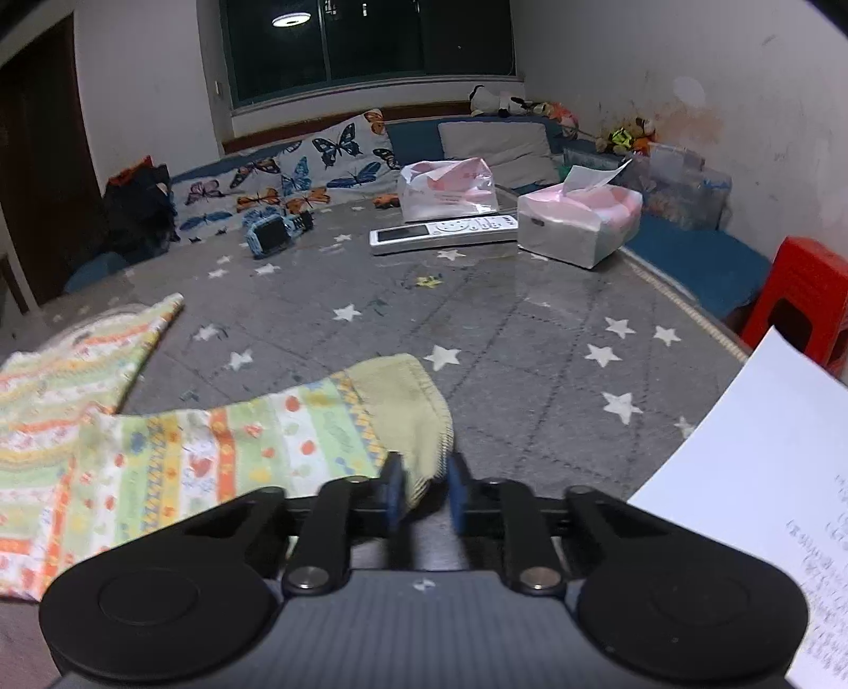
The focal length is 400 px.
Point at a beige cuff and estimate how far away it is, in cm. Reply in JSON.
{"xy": [408, 402], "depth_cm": 20.2}
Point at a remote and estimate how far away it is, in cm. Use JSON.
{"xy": [445, 232], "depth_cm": 38.5}
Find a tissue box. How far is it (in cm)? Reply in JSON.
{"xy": [583, 222], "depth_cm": 31.2}
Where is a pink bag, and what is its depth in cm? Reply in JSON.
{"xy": [451, 187], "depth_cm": 44.8}
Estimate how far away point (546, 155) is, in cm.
183.9
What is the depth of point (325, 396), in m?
0.21
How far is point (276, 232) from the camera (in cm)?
42.7
